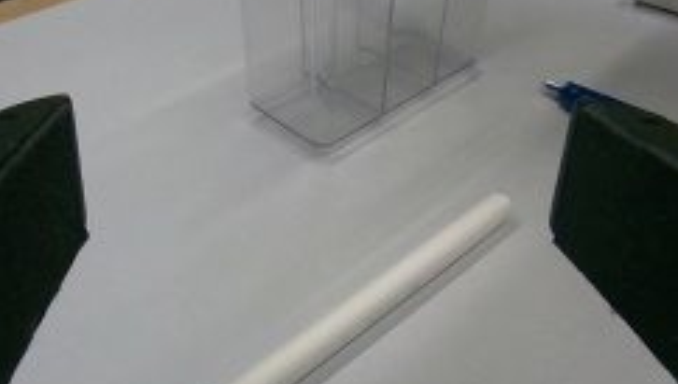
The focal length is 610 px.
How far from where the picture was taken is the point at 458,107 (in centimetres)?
33.5

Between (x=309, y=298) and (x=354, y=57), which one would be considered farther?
(x=354, y=57)

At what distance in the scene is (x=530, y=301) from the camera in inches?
9.28

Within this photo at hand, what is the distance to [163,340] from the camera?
21.9 centimetres

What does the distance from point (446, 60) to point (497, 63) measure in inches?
2.43

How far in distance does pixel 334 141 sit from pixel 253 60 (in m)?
0.056

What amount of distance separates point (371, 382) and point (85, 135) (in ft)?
0.677

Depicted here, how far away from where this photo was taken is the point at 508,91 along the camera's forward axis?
1.141 ft

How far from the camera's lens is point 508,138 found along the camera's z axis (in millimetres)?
313

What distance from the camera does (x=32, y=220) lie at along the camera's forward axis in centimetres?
8.2

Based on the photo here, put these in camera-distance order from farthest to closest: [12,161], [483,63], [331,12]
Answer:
[483,63] > [331,12] > [12,161]

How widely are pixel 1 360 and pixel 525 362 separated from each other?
0.179 metres

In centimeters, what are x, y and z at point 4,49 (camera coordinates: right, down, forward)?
(-23.2, -9.9, 39.4)

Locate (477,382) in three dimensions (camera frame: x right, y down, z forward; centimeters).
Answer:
(4.5, 6.2, 21.0)

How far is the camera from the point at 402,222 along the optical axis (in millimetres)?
267

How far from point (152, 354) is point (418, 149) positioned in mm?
160

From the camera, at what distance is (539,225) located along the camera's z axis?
266 millimetres

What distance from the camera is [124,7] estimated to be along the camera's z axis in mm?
446

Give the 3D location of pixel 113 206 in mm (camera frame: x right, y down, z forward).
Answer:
(-105, 7, 275)

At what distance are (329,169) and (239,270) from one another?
0.242 feet

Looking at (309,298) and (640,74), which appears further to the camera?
(640,74)

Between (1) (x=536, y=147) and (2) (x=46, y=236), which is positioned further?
(1) (x=536, y=147)

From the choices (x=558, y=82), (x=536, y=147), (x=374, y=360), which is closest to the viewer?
(x=374, y=360)
